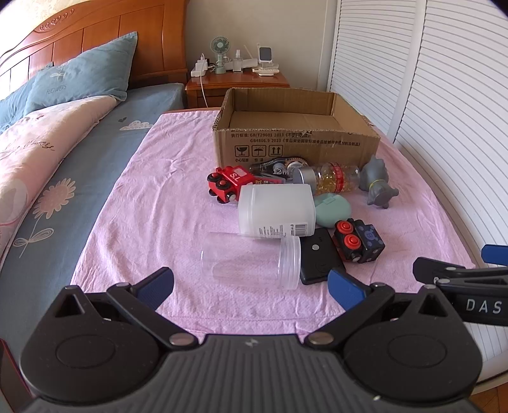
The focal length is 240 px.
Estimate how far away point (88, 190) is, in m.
0.460
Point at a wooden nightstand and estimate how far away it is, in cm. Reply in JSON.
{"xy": [216, 85], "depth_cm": 92.8}
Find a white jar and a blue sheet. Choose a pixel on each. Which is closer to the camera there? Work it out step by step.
White jar: at (272, 210), depth ≈ 24.6 cm
Blue sheet: at (117, 137), depth ≈ 64.1 cm
Compare the depths: 24.6 < 64.1
Closer: white jar
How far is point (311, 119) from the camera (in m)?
0.494
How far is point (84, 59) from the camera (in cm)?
74.4
